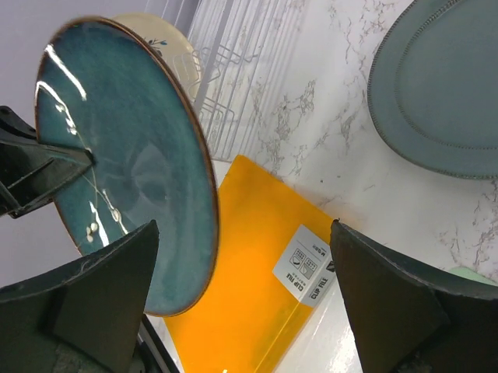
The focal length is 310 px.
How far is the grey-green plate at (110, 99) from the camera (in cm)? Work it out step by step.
Real span ≈ 19.8 cm
Opposite edges: (90, 17), (167, 314)
Apparent span = √((167 − 90)² + (314 − 17)²) = 307 px
Depth = focal length × real span ÷ apparent span = 310 × 19.8 ÷ 307 = 20.0 cm
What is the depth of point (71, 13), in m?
0.616
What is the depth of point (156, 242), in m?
0.147
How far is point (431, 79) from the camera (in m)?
0.300
